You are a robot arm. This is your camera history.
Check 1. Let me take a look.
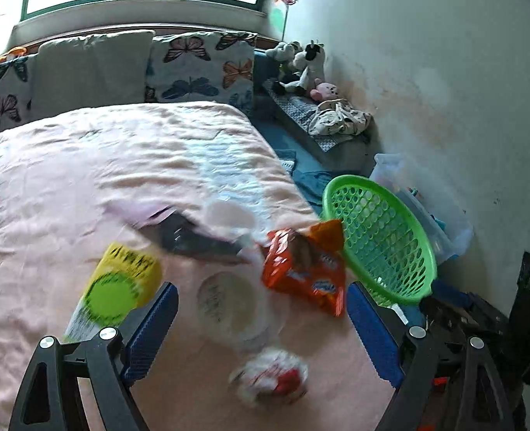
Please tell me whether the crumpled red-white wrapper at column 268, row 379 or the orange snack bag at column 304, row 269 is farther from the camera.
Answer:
Between the crumpled red-white wrapper at column 268, row 379 and the orange snack bag at column 304, row 269, the one lying at greater depth is the orange snack bag.
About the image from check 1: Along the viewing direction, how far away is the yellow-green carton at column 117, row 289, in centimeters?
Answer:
The yellow-green carton at column 117, row 289 lies at roughly 15.4 cm from the camera.
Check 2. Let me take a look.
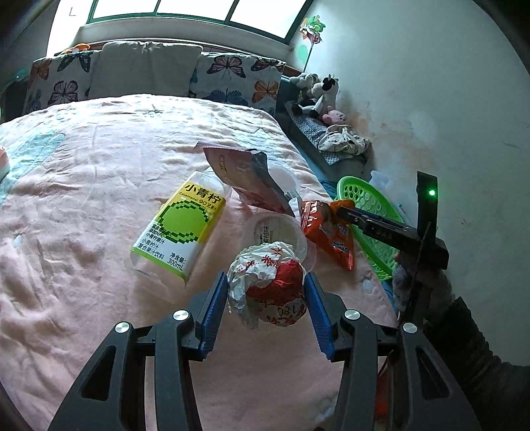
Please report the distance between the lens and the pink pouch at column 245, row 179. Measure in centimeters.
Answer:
The camera's distance to the pink pouch at column 245, row 179 comes out to 17.2 cm.
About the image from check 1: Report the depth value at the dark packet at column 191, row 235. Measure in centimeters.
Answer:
The distance between the lens and the dark packet at column 191, row 235 is 15.5 cm.
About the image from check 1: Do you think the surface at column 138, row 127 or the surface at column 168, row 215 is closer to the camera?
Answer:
Of the surface at column 138, row 127 and the surface at column 168, row 215, the camera is closer to the surface at column 168, row 215.
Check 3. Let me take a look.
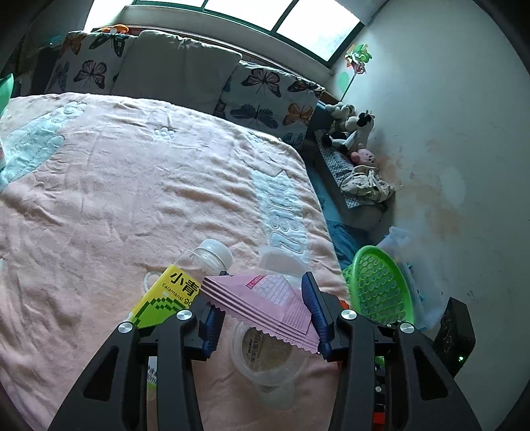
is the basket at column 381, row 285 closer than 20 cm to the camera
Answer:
no
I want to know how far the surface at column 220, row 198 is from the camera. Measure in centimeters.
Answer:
The range from the camera to the surface at column 220, row 198 is 29.1 cm.
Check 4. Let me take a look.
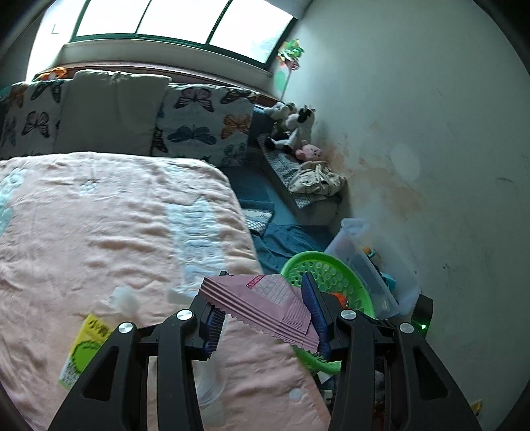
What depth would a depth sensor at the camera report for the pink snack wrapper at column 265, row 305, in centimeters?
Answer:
The pink snack wrapper at column 265, row 305 lies at roughly 8.8 cm from the camera.
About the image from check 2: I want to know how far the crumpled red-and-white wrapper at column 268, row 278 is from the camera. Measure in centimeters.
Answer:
The camera's distance to the crumpled red-and-white wrapper at column 268, row 278 comes out to 10.9 cm.
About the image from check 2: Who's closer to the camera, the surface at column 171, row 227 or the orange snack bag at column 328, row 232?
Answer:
Comparing the surface at column 171, row 227 with the orange snack bag at column 328, row 232, the nearer to the camera is the surface at column 171, row 227.
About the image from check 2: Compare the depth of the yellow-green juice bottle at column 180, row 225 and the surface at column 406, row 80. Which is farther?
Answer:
Of the pair the yellow-green juice bottle at column 180, row 225 and the surface at column 406, row 80, the one farther out is the surface at column 406, row 80.
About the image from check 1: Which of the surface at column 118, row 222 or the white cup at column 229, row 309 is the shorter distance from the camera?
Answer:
Of the two, the surface at column 118, row 222 and the white cup at column 229, row 309, the one nearest the camera is the white cup at column 229, row 309.
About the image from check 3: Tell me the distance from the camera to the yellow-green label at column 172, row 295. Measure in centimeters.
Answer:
The range from the camera to the yellow-green label at column 172, row 295 is 14.6 cm.
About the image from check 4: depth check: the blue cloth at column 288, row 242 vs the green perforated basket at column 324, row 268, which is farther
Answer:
Of the blue cloth at column 288, row 242 and the green perforated basket at column 324, row 268, the one farther from the camera is the blue cloth.
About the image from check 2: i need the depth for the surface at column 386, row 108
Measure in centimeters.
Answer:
The camera's distance to the surface at column 386, row 108 comes out to 89.1 cm.
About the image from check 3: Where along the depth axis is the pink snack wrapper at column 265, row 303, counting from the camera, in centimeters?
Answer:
The camera's distance to the pink snack wrapper at column 265, row 303 comes out to 9.1 cm.
